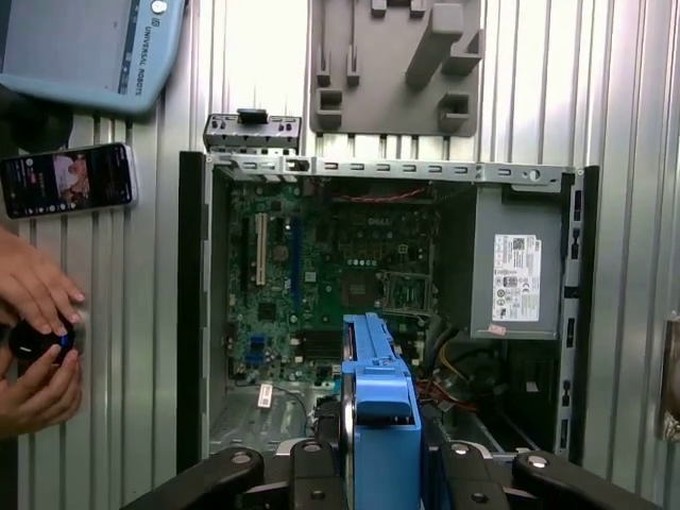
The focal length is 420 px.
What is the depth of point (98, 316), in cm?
53.3
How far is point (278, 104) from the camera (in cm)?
52.5
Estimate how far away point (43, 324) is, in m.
0.480
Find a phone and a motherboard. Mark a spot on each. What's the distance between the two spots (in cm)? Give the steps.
Phone: pixel (88, 177), depth: about 51.2 cm
Motherboard: pixel (324, 250), depth: about 51.3 cm
Difference in the image plane: about 30.3 cm
Depth difference = 51.3 - 51.2 = 0.1 cm
Straight-line distance = sqrt(difference in the image plane^2 + depth difference^2) = sqrt(30.3^2 + 0.1^2) = 30.3 cm
